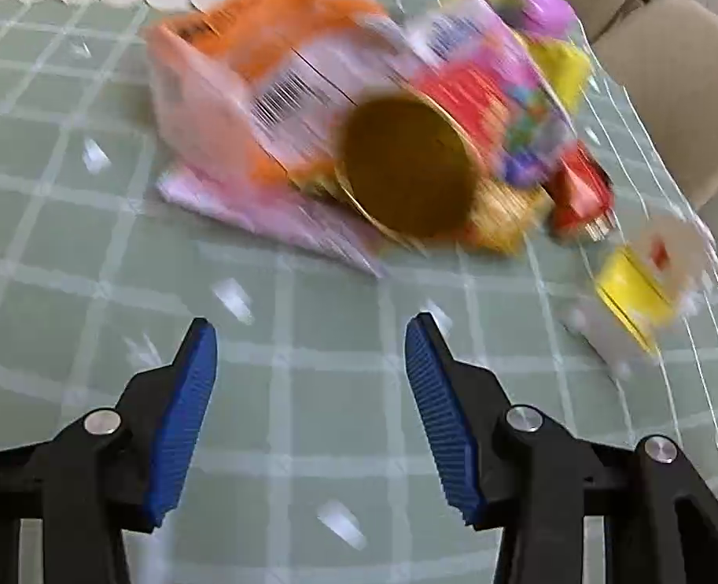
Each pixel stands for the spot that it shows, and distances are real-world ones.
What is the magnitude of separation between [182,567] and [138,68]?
27.8 cm

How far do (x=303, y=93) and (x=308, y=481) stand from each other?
0.187 meters

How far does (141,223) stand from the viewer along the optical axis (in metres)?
0.212

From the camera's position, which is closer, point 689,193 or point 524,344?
point 524,344

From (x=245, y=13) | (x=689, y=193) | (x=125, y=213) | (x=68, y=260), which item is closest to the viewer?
(x=68, y=260)

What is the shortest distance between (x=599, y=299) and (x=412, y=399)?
123 millimetres

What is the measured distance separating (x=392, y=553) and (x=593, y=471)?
0.439 feet

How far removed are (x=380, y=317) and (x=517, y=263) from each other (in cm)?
9.9

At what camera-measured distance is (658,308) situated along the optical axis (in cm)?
26.0

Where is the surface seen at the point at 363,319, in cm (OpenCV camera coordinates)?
(0.2, 1.3, 22.8)

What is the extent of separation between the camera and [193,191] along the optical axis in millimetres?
212

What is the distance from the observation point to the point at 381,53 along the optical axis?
236 millimetres

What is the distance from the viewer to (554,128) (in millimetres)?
262

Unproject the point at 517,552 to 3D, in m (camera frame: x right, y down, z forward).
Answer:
(0.022, 0.037, 0.058)

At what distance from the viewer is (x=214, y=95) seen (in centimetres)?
20.3

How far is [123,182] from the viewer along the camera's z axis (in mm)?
218

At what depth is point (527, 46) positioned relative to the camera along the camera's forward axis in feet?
0.882

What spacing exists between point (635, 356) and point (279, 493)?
20.6cm

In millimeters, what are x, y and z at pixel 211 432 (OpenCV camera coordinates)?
(-57, 58, 181)

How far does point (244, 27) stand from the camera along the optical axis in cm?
24.1

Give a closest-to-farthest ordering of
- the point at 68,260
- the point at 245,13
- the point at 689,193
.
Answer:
1. the point at 68,260
2. the point at 245,13
3. the point at 689,193

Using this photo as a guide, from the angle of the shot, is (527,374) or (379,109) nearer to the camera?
(379,109)

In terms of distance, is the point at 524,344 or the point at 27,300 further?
the point at 524,344
